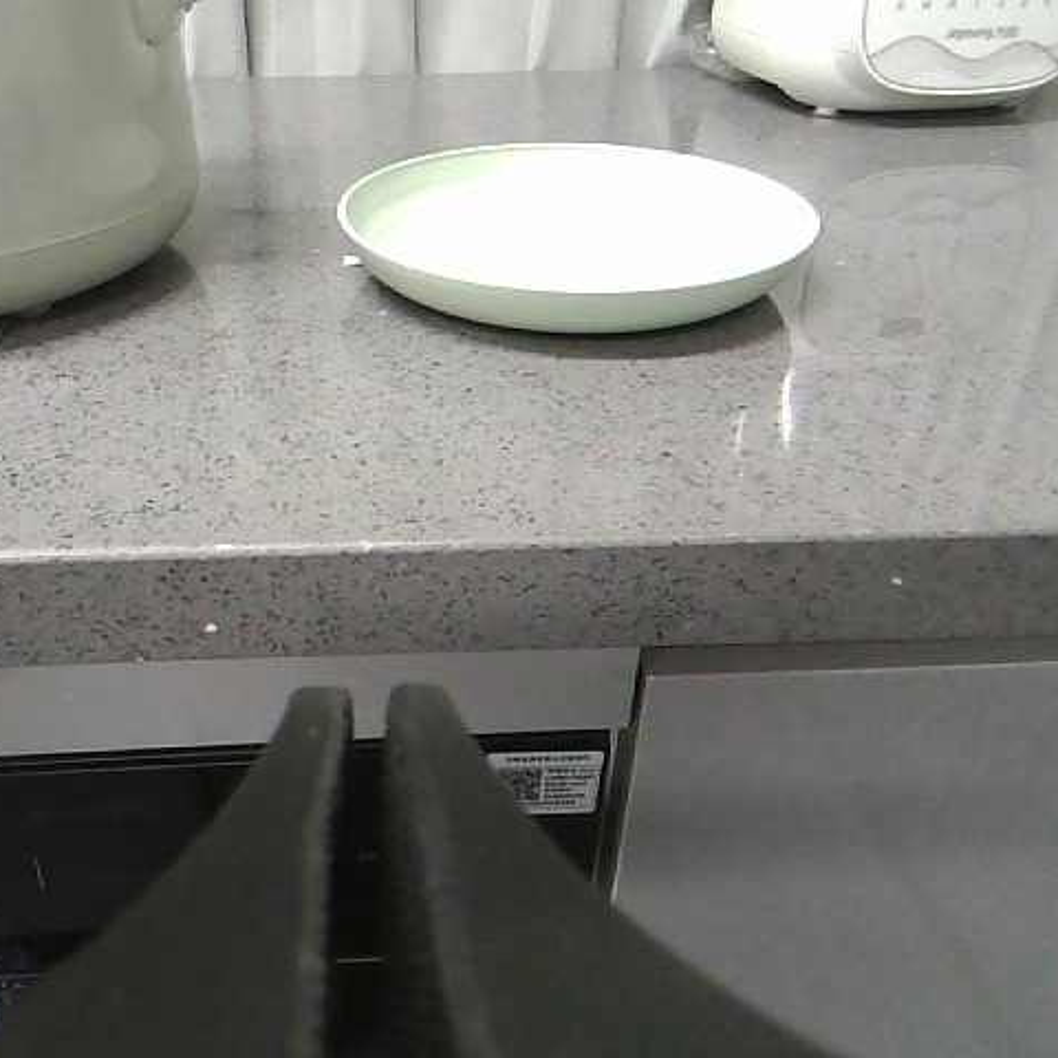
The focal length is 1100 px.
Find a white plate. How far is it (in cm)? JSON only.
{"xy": [536, 236], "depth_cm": 49.8}
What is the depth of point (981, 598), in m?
0.32
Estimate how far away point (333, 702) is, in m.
0.12
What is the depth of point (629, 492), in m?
0.33
